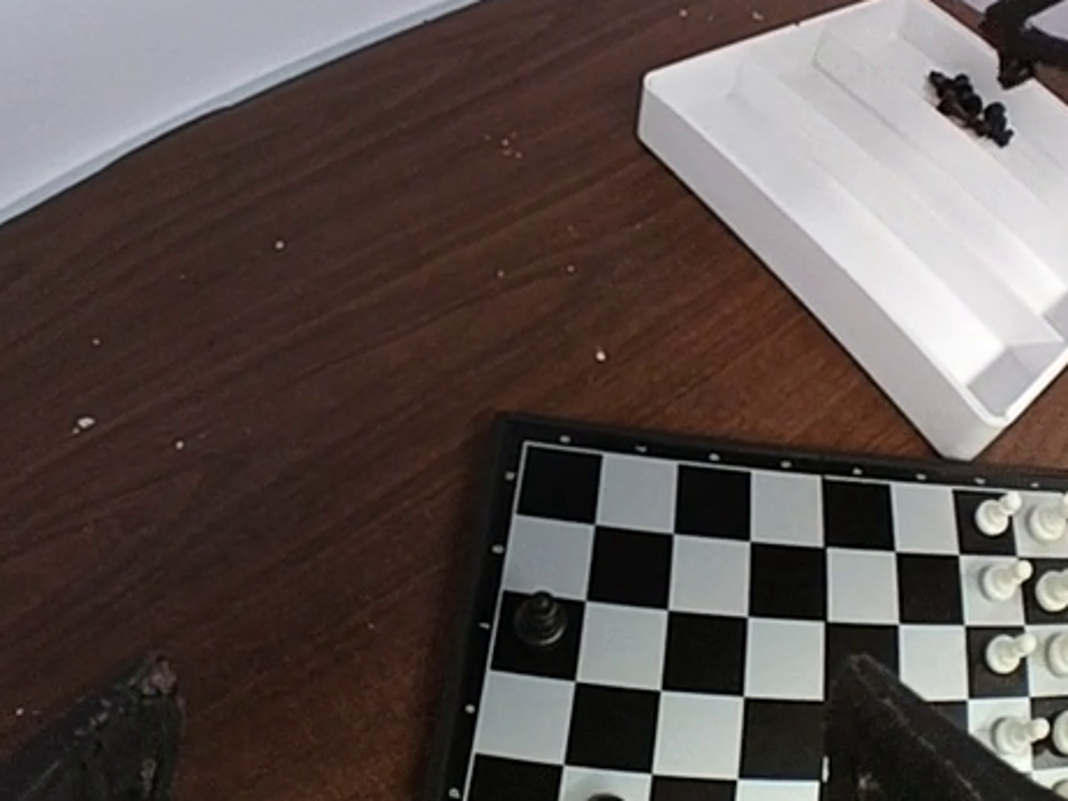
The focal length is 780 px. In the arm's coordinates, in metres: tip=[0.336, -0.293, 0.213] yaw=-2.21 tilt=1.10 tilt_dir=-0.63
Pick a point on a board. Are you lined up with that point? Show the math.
Board: at (721, 572)
Where the gripper would land if it went straight down: (511, 790)
Error right in the picture ≈ 0.081 m
Error up in the picture ≈ 0.082 m
Picture right, in the arm's axes = (cos(yaw), sin(yaw)) = (cos(-2.21), sin(-2.21)) = (-0.597, -0.803)
Picture up, in the arm's axes = (-sin(yaw), cos(yaw)) = (0.803, -0.597)
Move = error right · picture right + error up · picture up = 0.081 · (-0.597, -0.803) + 0.082 · (0.803, -0.597) = (0.017, -0.114) m
Target = tip + move = (0.336, -0.293) + (0.017, -0.114) = (0.353, -0.407) m
Distance to move = √(0.017² + (-0.114)²) = 0.115 m
Lined up (within 0.02 m)? 0.115 ≥ 0.02, so no
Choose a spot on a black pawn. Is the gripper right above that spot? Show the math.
Black pawn: at (540, 621)
Where the gripper would land if it went straight down: (511, 790)
Error right in the picture ≈ 0.010 m
Error up in the picture ≈ 0.060 m
Picture right, in the arm's axes = (cos(yaw), sin(yaw)) = (cos(-2.21), sin(-2.21)) = (-0.597, -0.803)
Picture up, in the arm's axes = (-sin(yaw), cos(yaw)) = (0.803, -0.597)
Move = error right · picture right + error up · picture up = 0.010 · (-0.597, -0.803) + 0.060 · (0.803, -0.597) = (0.042, -0.044) m
Target = tip + move = (0.336, -0.293) + (0.042, -0.044) = (0.378, -0.337) m
Distance to move = √(0.042² + (-0.044)²) = 0.061 m
Lined up (within 0.02 m)? 0.061 ≥ 0.02, so no
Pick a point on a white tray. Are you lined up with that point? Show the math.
White tray: at (944, 251)
Where the gripper would land if it went straight down: (511, 790)
Error right in the picture ≈ 0.237 m
Error up in the picture ≈ 0.249 m
Picture right, in the arm's axes = (cos(yaw), sin(yaw)) = (cos(-2.21), sin(-2.21)) = (-0.597, -0.803)
Picture up, in the arm's axes = (-sin(yaw), cos(yaw)) = (0.803, -0.597)
Move = error right · picture right + error up · picture up = 0.237 · (-0.597, -0.803) + 0.249 · (0.803, -0.597) = (0.058, -0.339) m
Target = tip + move = (0.336, -0.293) + (0.058, -0.339) = (0.394, -0.632) m
Distance to move = √(0.058² + (-0.339)²) = 0.344 m
Lined up (within 0.02 m)? 0.344 ≥ 0.02, so no
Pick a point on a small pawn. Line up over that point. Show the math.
Small pawn: at (995, 515)
Where the gripper would land if it went straight down: (511, 790)
Error right in the picture ≈ 0.210 m
Error up in the picture ≈ 0.094 m
Picture right, in the arm's axes = (cos(yaw), sin(yaw)) = (cos(-2.21), sin(-2.21)) = (-0.597, -0.803)
Picture up, in the arm's axes = (-sin(yaw), cos(yaw)) = (0.803, -0.597)
Move = error right · picture right + error up · picture up = 0.210 · (-0.597, -0.803) + 0.094 · (0.803, -0.597) = (-0.050, -0.225) m
Target = tip + move = (0.336, -0.293) + (-0.050, -0.225) = (0.286, -0.518) m
Distance to move = √((-0.050)² + (-0.225)²) = 0.230 m
Lined up to begin with (within 0.02 m)? 0.230 ≥ 0.02, so no
